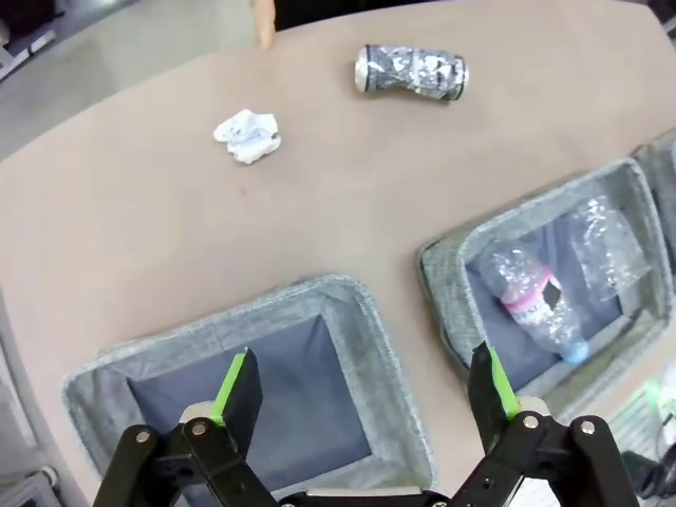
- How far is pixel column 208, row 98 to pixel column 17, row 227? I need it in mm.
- Approximately 273mm.
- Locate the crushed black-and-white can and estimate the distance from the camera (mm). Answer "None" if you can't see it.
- column 412, row 73, 347mm
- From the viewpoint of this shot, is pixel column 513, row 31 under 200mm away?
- No.
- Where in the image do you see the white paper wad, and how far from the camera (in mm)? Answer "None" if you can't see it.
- column 247, row 136, 357mm
